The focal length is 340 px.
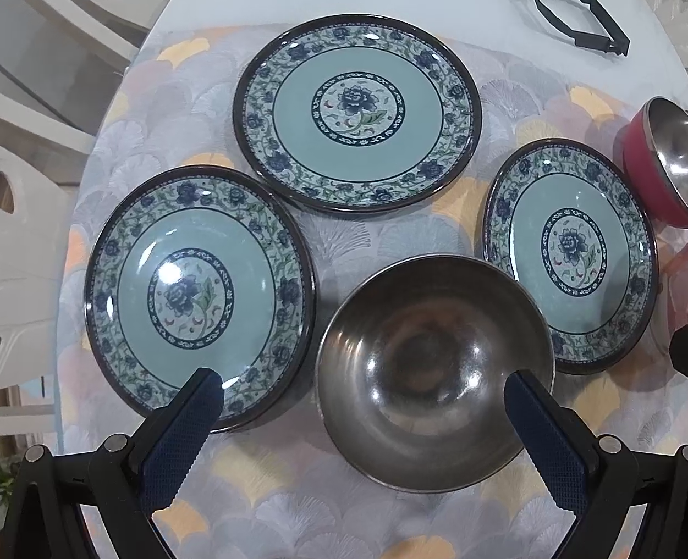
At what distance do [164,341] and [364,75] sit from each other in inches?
9.61

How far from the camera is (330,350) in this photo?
162 millimetres

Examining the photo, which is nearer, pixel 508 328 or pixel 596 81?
pixel 508 328

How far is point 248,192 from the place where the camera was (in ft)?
0.684

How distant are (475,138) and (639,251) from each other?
172 mm

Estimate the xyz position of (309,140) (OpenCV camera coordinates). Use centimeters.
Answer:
(-2.5, -9.6, 22.0)

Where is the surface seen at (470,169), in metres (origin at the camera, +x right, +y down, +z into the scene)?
(0.090, -0.079, 0.221)

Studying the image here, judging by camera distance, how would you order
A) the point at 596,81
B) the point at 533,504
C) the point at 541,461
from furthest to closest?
the point at 596,81, the point at 533,504, the point at 541,461

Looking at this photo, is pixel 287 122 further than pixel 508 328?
Yes

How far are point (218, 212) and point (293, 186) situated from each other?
54mm

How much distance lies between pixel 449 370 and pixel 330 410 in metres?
0.072

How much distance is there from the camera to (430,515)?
193 mm

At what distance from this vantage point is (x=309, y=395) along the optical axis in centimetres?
20.5

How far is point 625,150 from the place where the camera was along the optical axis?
8.27 inches

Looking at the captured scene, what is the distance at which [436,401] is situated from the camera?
0.582ft

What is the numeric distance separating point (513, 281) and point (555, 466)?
4.21 inches

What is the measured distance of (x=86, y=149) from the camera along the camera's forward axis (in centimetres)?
26.5

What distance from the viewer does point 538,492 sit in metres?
0.194

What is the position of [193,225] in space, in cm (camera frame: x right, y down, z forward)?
(-10.4, -3.7, 21.4)

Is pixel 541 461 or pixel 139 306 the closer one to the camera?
pixel 541 461

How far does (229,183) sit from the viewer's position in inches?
8.28

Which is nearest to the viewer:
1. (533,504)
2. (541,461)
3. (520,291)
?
(541,461)

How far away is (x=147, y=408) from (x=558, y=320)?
0.295 m
